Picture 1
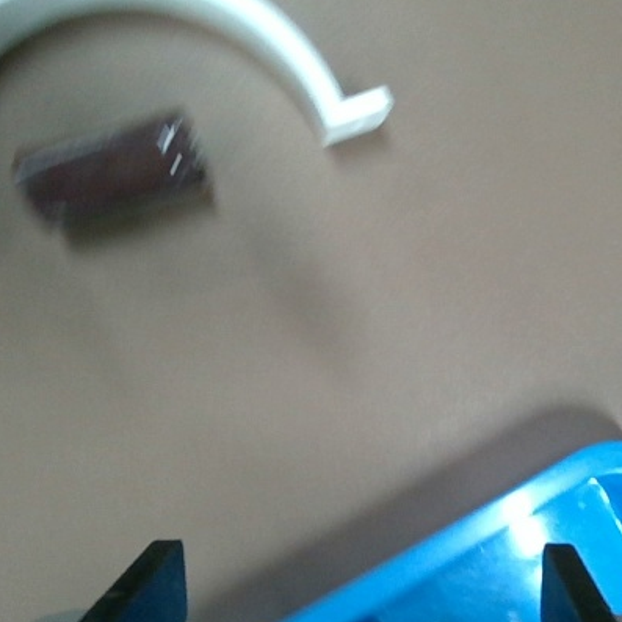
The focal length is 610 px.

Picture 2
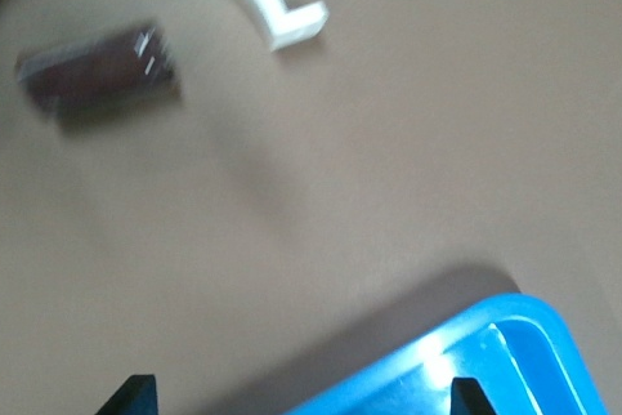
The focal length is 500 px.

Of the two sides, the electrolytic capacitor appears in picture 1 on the left.
